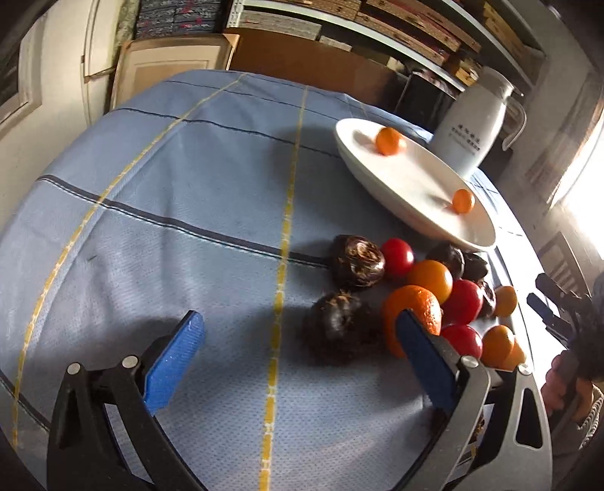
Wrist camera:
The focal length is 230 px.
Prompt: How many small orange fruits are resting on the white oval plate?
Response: Two

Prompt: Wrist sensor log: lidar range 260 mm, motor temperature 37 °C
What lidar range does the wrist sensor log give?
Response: 260 mm

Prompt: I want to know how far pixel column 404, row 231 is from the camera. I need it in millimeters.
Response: Pixel column 404, row 231 sits about 217 millimeters away.

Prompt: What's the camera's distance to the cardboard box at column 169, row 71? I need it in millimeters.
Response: Depth: 746 millimeters.

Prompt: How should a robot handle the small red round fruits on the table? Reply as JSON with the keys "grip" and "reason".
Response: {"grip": "gentle", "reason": "they are soft and could be crushed"}

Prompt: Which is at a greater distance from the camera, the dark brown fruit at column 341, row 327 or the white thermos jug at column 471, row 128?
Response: The white thermos jug is farther.

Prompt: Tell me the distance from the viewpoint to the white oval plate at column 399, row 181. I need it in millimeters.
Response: 272 millimeters or so.

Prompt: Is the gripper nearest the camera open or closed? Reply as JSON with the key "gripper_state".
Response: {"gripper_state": "open"}

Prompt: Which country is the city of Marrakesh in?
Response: Morocco

